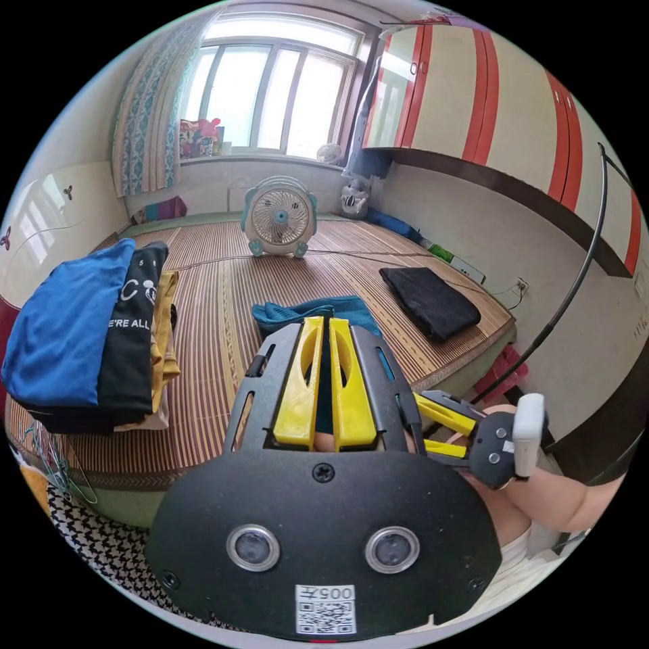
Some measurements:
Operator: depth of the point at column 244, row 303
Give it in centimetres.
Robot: I'd estimate 54.3cm.
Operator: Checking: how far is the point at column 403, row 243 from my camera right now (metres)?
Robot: I'd say 1.374m.
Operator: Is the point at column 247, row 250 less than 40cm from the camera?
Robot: No.
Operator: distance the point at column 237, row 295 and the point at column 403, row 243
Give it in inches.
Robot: Around 52.9in, point to point.
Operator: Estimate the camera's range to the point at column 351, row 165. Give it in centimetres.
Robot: About 137.9cm from the camera.
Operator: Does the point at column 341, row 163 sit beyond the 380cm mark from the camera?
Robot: No.
